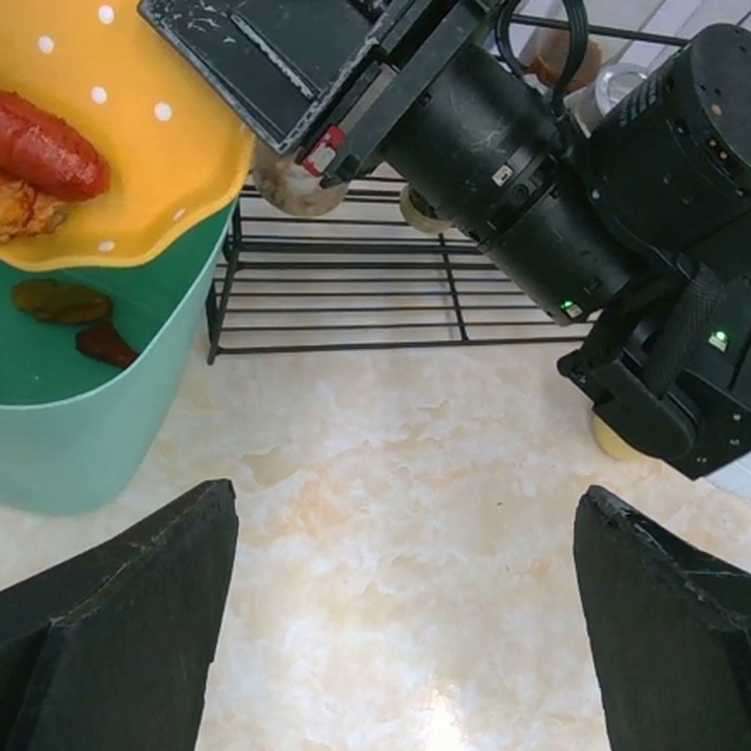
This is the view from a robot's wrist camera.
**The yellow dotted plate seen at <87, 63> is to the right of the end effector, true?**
No

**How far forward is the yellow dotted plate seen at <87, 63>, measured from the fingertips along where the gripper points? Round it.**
Still 20 cm.

